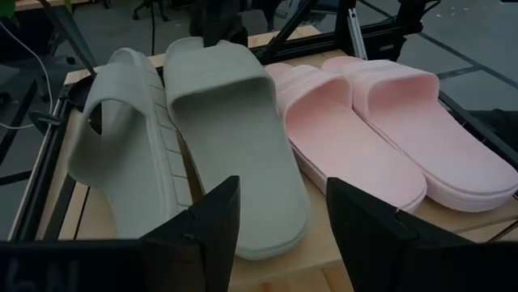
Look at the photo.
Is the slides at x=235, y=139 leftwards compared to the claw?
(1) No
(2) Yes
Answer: 2
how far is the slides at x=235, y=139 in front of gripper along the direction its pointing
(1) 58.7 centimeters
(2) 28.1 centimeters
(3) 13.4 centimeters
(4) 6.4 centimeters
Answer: 3
